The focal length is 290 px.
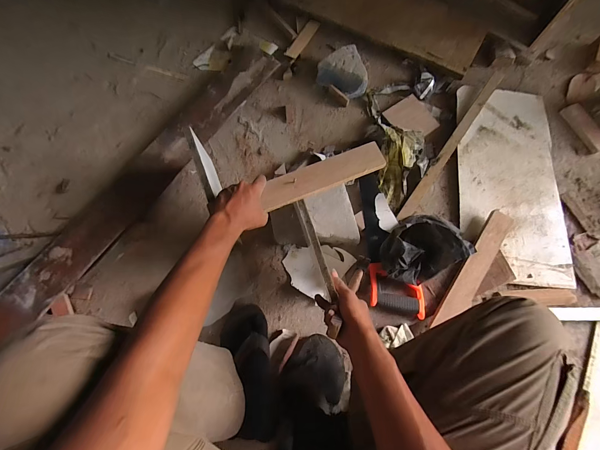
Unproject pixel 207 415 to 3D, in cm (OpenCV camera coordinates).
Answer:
(-12.7, 26.0, 39.2)

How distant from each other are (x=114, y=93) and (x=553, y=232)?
1278mm

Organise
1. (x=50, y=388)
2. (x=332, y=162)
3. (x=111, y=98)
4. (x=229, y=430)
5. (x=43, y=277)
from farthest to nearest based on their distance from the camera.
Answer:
1. (x=111, y=98)
2. (x=43, y=277)
3. (x=332, y=162)
4. (x=229, y=430)
5. (x=50, y=388)

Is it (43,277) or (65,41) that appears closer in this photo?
(43,277)

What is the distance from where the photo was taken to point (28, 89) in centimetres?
88.9

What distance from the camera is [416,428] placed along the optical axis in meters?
0.329

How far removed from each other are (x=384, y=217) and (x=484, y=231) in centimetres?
23.8

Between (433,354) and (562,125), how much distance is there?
0.799 m

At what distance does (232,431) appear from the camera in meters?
0.449

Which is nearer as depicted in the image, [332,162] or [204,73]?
[332,162]

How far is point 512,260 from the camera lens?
71.5 centimetres

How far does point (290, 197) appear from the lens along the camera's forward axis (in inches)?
21.07

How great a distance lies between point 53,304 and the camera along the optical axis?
66.6 cm

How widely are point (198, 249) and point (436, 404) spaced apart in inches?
15.13

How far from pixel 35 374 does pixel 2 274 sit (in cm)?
70.6

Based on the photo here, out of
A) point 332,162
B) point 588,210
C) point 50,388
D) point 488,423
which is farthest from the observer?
point 588,210

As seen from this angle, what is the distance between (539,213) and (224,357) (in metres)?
0.826

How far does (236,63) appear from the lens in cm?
86.5

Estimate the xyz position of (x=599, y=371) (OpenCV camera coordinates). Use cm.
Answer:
(67.7, 33.1, 65.0)

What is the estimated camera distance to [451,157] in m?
0.768

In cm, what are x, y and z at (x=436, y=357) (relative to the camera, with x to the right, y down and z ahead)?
(20.9, 20.2, 44.0)

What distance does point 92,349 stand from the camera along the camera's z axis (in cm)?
27.4

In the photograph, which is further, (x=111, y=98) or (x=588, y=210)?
(x=111, y=98)
